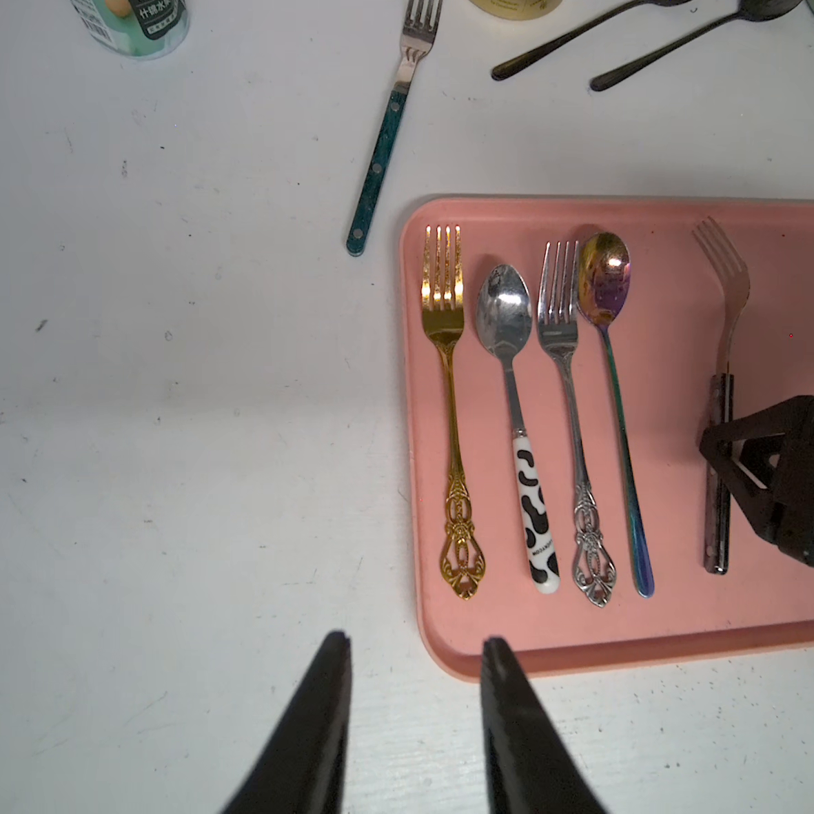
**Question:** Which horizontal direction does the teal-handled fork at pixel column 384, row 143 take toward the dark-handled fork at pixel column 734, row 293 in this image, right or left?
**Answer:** Right.

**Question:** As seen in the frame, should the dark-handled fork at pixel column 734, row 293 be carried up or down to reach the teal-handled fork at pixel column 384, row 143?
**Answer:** Up.

